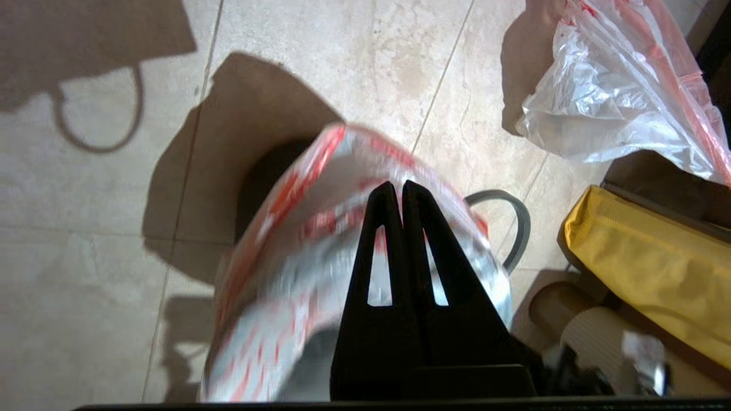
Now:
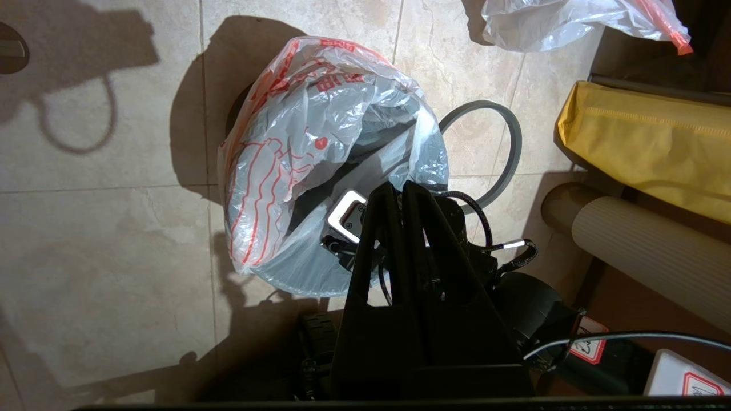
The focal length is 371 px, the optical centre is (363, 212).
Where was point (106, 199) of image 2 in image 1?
[32, 241]
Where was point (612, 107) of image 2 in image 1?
[626, 221]
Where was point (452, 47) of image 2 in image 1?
[482, 132]
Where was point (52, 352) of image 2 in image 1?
out of view
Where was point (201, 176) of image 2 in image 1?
[167, 229]
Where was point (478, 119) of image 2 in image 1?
[491, 208]
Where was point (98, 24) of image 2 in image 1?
[75, 29]
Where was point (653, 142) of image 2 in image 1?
[665, 269]
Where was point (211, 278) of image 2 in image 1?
[151, 347]
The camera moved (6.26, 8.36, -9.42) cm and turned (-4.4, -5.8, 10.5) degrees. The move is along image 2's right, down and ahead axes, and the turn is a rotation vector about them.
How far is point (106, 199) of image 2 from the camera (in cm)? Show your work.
Same point in image 1: (32, 241)
Lens distortion: small
Without the rotation = (32, 241) rotated by (4.4, 5.8, -10.5) degrees = (103, 263)
Parallax in y = 263 - 199 = 64 px
Pixels from centre = 263 - 212 = 51 px
Depth = (focal length × move down - pixels from centre × move ahead) / parallax = (371 × 8.36 - 51 × (-9.42)) / 64 = (3101.56 - (-480.42)) / 64 = 3581.98 / 64 = 56.0 cm
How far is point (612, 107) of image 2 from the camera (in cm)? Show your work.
Same point in image 1: (626, 221)
Lens distortion: small
Without the rotation = (626, 221) rotated by (4.4, 5.8, -10.5) degrees = (683, 136)
Parallax in x = 683 - 612 = 71 px
Pixels from centre = 683 - 363 = 320 px
Depth = (focal length × move right - pixels from centre × move ahead) / parallax = (371 × 6.26 - 320 × (-9.42)) / 71 = (2322.46 - (-3014.4)) / 71 = 5336.86 / 71 = 75.2 cm
